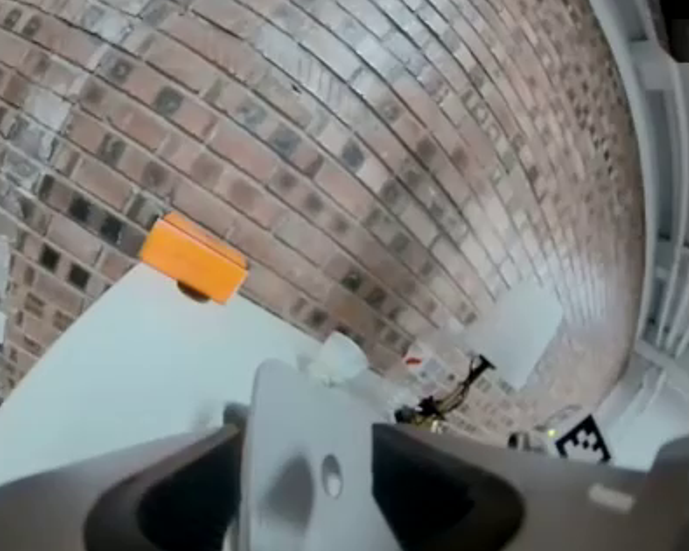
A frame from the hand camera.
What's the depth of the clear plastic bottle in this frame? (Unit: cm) no clear plastic bottle in this image
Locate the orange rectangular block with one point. 194,257
